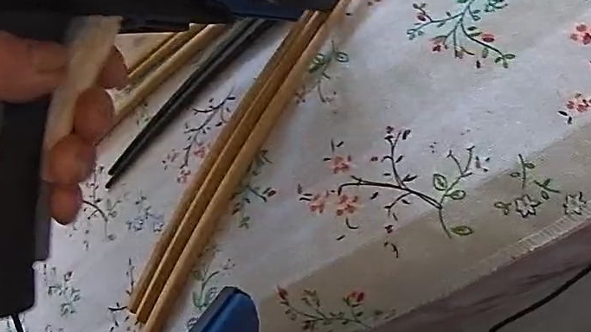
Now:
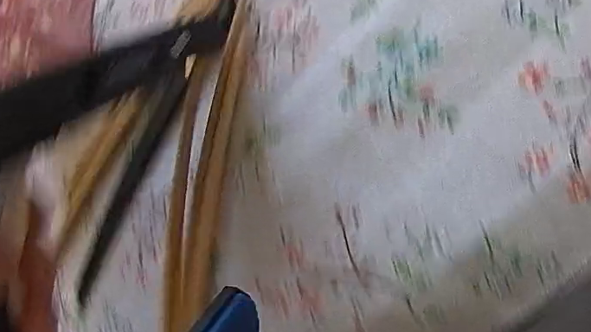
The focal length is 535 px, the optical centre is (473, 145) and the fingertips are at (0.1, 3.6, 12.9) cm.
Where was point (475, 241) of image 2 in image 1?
[512, 169]
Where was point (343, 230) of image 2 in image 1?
[391, 147]
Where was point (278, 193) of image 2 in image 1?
[336, 109]
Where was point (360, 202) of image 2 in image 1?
[412, 125]
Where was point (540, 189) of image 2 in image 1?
[577, 130]
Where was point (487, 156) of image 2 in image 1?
[533, 96]
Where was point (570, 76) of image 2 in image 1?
out of view
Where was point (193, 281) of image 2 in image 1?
[233, 180]
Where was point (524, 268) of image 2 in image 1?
[552, 199]
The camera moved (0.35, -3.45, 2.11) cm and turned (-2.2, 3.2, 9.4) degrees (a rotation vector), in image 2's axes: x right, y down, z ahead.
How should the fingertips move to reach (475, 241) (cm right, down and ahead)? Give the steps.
In image 1: (512, 169)
Lens distortion: small
With the camera's turn undone = (512, 169) rotated by (2.2, -3.2, -9.4) degrees = (484, 144)
Disparity in y = 144 - 241 = -97 px
Pixels from centre = 144 - 145 = -1 px
Depth = (focal length * move down - pixels from centre * move ahead) / disparity = (535 * (-3.45) - (-1) * 2.11) / (-97) = (-1845.75 - (-2.11)) / (-97) = -1843.64 / (-97) = 19.0 cm
Right of the camera = (x - centre x) * depth / focal length = (475 - 473) * 19.0 / 535 = 0.1 cm
Down from the camera = (y - centre y) * depth / focal length = (241 - 145) * 19.0 / 535 = 3.4 cm
Offset = (right, down, depth) - fingertips = (0.1, 3.4, 19.0) - (0.1, 3.6, 12.9) = (0.0, -0.2, 6.1) cm
Would the fingertips close on that exact spot? no
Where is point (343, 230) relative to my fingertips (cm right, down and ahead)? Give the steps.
In image 1: (391, 147)
Lens distortion: small
With the camera's turn undone = (391, 147) rotated by (2.2, -3.2, -9.4) degrees = (360, 142)
Disparity in y = 142 - 230 = -88 px
Pixels from centre = 142 - 145 = -3 px
Depth = (focal length * move down - pixels from centre * move ahead) / disparity = (535 * (-3.45) - (-3) * 2.11) / (-88) = (-1845.75 - (-6.33)) / (-88) = -1839.42 / (-88) = 20.9 cm
Right of the camera = (x - centre x) * depth / focal length = (343 - 473) * 20.9 / 535 = -5.1 cm
Down from the camera = (y - centre y) * depth / focal length = (230 - 145) * 20.9 / 535 = 3.3 cm
Offset = (right, down, depth) - fingertips = (-5.1, 3.3, 20.9) - (0.1, 3.6, 12.9) = (-5.2, -0.3, 8.0) cm
Would the fingertips close on that exact spot? no
